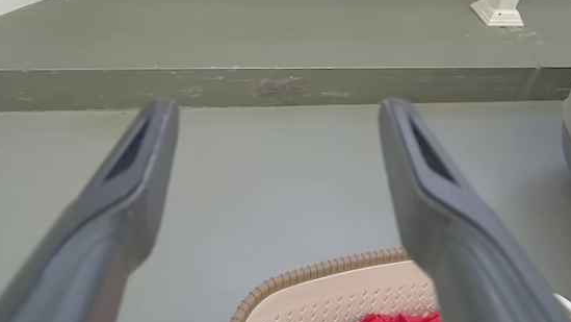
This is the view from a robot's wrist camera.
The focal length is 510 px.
Depth of point (212,311) from the viewer? 0.557 meters
What's the depth to point (14,237)? 0.580 meters
Say the depth of point (419,49). 0.816 meters
Depth estimate for point (135,165), please. 0.090 meters
point (60,68) further than 0.43 meters from cam
Write 1 for yes and 0 for no. 1
